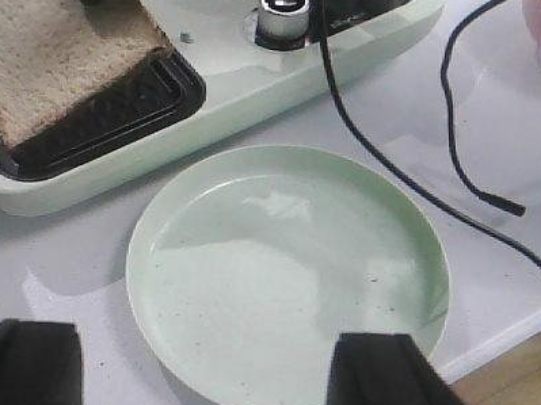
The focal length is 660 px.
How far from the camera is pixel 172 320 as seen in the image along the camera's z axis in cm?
37.5

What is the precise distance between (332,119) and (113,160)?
0.581ft

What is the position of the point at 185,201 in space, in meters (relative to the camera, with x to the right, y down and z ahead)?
(-0.055, -0.001, 0.421)

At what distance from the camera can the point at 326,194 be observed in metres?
0.440

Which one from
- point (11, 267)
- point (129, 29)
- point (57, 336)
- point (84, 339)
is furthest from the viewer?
point (11, 267)

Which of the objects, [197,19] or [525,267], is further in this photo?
[197,19]

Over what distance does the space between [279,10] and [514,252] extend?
213mm

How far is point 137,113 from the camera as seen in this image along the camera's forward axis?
0.397 metres

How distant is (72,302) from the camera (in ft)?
1.266

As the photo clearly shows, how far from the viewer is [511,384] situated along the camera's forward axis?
129.2cm

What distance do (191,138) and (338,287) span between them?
5.03 inches

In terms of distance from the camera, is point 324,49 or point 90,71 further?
point 324,49

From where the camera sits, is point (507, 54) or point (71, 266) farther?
point (507, 54)

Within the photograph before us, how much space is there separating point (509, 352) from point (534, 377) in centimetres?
100.6

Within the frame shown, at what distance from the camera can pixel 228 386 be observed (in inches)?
13.92

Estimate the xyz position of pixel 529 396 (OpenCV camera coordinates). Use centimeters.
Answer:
(47.6, 36.0, 127.9)

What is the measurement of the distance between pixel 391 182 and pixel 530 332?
11.8cm

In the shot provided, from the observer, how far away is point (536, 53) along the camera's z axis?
54.8 centimetres

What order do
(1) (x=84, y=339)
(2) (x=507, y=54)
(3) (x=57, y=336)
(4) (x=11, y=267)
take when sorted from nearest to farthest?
(3) (x=57, y=336), (1) (x=84, y=339), (4) (x=11, y=267), (2) (x=507, y=54)

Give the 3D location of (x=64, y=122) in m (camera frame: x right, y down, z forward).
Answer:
(-0.115, -0.045, 0.364)

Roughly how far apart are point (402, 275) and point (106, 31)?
22.1cm

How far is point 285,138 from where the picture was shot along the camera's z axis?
47.5cm

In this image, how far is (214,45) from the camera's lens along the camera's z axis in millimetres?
440
